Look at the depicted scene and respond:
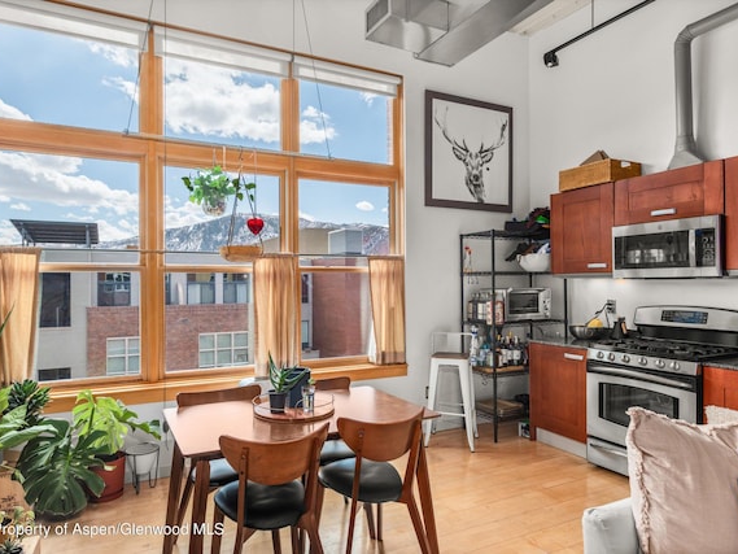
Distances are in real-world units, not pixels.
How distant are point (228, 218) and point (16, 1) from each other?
5.96ft

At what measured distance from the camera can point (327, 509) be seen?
9.45ft

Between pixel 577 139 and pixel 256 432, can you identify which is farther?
pixel 577 139

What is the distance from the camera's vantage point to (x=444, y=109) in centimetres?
447

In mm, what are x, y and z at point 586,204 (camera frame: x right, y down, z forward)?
(1701, -568, 3919)

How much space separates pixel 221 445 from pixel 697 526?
1500 millimetres

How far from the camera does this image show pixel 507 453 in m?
3.86

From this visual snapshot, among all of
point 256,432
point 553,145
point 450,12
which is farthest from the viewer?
point 553,145

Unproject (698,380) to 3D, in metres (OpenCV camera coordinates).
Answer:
(1.92, 0.61, 2.95)

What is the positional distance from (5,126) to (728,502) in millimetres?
3959

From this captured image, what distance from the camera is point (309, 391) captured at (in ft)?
7.68

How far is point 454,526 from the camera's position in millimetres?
2719

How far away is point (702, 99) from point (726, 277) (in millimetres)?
1285

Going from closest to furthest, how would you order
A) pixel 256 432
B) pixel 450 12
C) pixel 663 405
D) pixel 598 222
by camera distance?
1. pixel 256 432
2. pixel 450 12
3. pixel 663 405
4. pixel 598 222

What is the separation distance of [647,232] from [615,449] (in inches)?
58.6

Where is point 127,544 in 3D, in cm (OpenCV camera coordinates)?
(-124, 137, 250)

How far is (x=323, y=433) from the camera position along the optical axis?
1.94m

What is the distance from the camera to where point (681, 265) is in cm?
328

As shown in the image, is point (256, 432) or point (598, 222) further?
point (598, 222)

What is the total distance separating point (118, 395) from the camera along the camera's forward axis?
3.20 m

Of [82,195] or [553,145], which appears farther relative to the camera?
[553,145]

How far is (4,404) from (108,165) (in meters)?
1.73

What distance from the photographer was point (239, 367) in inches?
146
